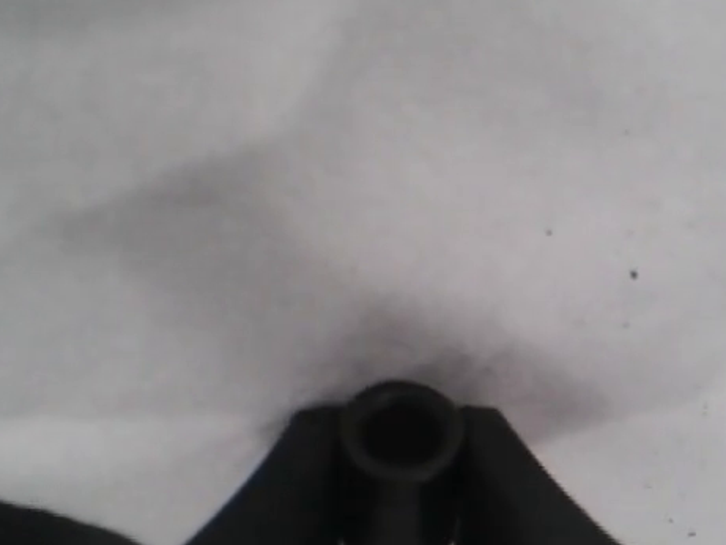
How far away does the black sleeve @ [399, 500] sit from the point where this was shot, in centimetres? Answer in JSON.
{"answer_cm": 10.2}
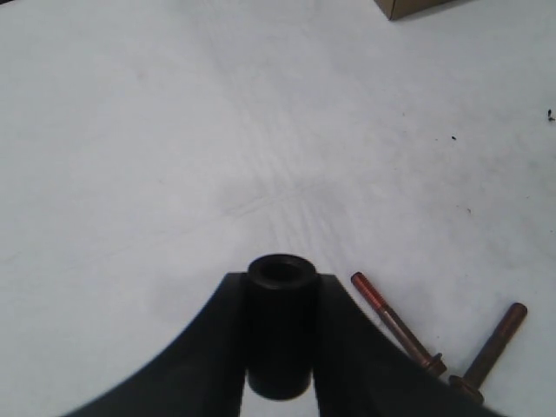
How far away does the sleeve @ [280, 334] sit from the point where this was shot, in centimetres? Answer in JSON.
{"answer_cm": 10.4}
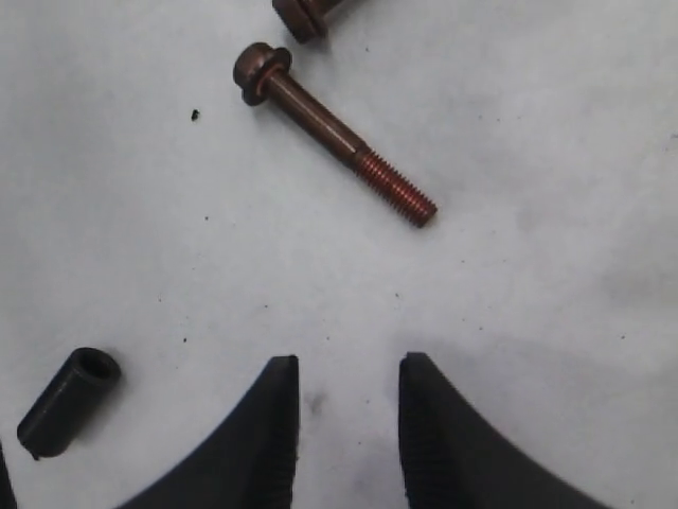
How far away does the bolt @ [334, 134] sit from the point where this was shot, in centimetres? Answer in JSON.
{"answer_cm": 15.5}
